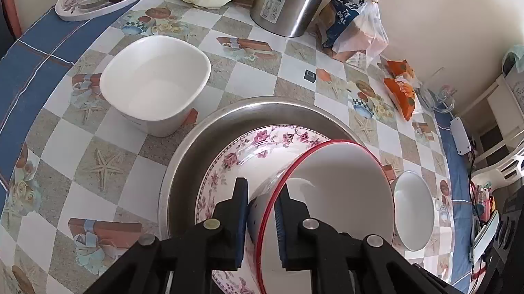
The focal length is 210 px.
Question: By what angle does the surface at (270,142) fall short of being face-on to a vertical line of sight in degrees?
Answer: 51°

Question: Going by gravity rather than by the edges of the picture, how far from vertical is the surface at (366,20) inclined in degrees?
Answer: 49°

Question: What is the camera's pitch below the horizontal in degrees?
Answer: 60°

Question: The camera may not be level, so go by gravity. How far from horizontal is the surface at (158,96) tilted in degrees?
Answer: 3°

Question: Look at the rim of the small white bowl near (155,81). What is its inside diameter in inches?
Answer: 4 inches

